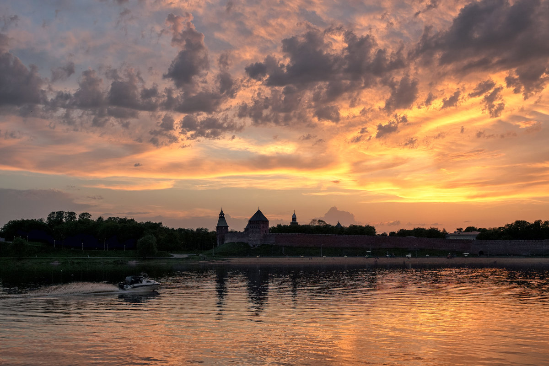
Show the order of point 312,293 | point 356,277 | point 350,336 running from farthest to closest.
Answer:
point 356,277 > point 312,293 > point 350,336

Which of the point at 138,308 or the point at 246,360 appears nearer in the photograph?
the point at 246,360

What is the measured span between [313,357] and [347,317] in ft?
36.8

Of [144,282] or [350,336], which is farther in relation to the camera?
[144,282]

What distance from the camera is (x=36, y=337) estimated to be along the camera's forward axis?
1009 inches

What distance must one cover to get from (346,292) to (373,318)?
16663mm

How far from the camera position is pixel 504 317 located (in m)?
33.5

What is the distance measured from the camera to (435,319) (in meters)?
32.5

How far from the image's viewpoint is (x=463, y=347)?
24219 mm

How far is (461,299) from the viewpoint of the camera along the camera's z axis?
1714 inches

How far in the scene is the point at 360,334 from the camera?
27047 mm

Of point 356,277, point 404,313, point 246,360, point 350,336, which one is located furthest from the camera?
point 356,277

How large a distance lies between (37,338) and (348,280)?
44.2m

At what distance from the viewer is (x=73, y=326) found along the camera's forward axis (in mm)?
28875

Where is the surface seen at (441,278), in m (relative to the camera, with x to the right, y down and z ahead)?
(24.26, 13.88, 69.19)

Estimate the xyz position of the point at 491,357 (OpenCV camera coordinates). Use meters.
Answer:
(10.15, 8.16, 22.28)

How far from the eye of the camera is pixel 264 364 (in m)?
20.7

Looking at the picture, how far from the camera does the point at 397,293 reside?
47656 millimetres

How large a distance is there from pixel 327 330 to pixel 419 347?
5.92m

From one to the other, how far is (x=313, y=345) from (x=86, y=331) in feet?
43.0

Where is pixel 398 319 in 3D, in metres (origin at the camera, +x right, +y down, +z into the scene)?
(8.39, 9.22, 32.22)

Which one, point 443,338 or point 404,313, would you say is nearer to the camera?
point 443,338

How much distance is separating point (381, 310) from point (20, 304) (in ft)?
91.6
